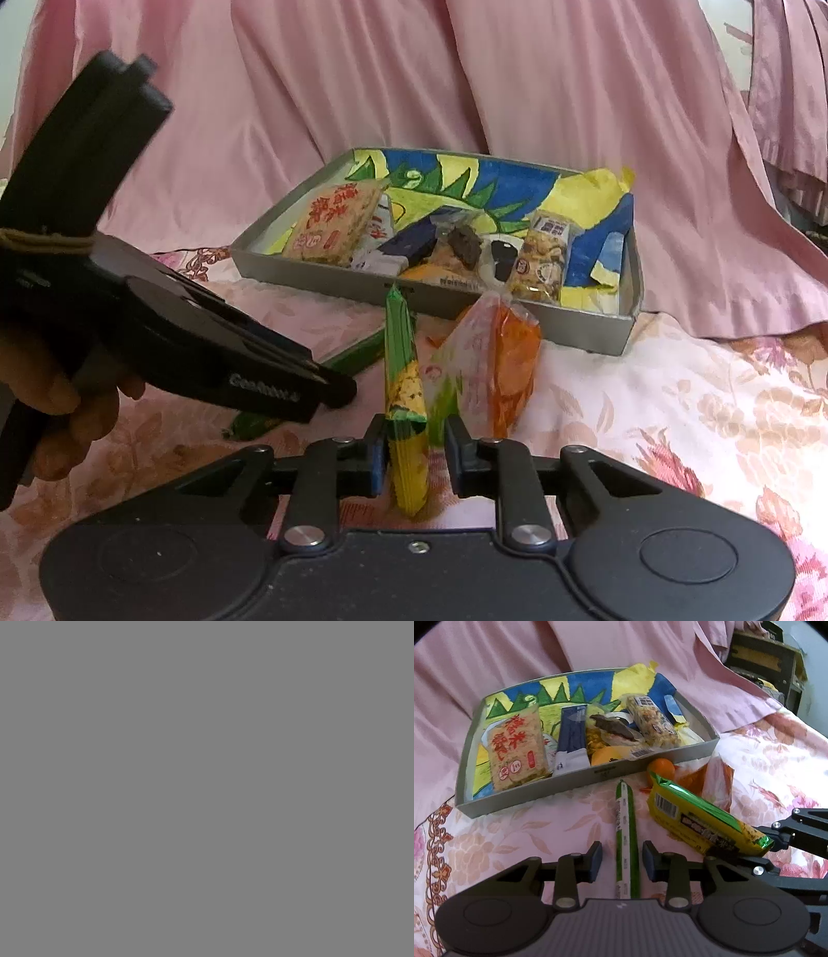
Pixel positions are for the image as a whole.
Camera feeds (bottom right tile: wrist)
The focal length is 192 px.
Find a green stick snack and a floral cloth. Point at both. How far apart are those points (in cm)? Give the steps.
Green stick snack: pixel (626, 835), depth ≈ 15.4 cm
Floral cloth: pixel (517, 828), depth ≈ 17.2 cm
Gap in the image plane ≈ 10.9 cm
Depth gap = 17.2 - 15.4 = 1.8 cm
Straight-line distance = √(gap in the image plane² + depth gap²) = √(10.9² + 1.8²) = 11.0 cm
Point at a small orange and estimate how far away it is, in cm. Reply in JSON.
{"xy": [661, 768], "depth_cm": 19.9}
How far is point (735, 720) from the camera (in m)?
0.301
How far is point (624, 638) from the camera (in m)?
0.285
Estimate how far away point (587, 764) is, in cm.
20.5
